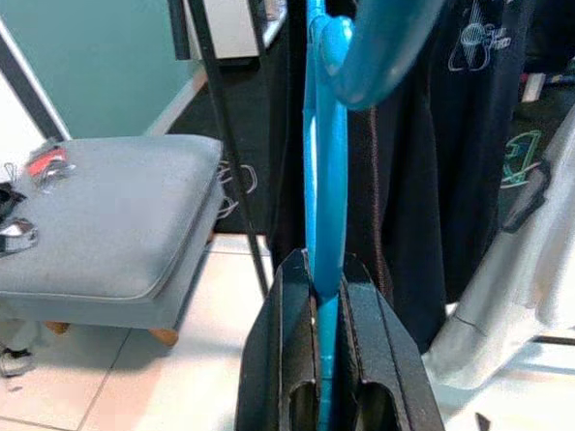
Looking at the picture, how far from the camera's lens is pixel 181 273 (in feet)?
2.963

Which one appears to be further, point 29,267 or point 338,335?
point 29,267

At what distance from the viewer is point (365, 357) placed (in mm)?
69

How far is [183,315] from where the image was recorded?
42.46 inches

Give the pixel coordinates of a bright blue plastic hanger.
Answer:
(325, 165)

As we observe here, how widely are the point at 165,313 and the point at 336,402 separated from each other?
0.851 m

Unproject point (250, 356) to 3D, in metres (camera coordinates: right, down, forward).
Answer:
(-0.007, 0.027, 0.074)

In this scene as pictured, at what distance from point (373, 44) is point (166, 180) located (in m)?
0.954

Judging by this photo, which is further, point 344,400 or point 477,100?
point 477,100

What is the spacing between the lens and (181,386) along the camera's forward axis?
0.920m

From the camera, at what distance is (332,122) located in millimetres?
68

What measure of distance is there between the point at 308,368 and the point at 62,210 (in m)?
0.989

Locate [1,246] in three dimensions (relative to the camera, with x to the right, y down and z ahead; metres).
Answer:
(-0.608, 0.067, 0.815)

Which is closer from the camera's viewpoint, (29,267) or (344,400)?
(344,400)

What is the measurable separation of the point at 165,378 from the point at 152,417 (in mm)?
91

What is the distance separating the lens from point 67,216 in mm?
881

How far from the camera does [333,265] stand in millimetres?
77

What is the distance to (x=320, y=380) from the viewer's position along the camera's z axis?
72 mm
